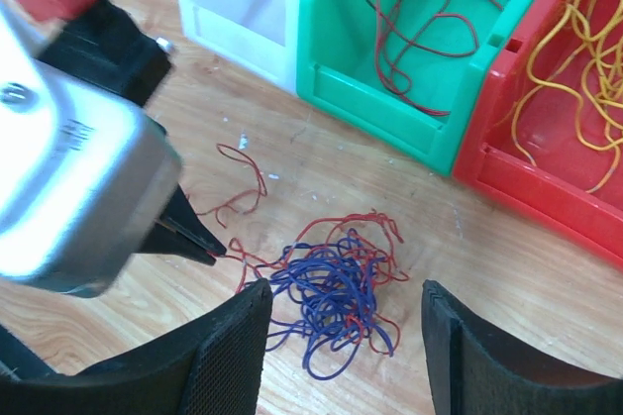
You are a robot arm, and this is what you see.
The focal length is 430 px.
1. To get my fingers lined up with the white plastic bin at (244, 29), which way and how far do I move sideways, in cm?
Left: 8.0 centimetres.
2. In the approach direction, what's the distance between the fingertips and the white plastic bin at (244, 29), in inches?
8.7 inches.
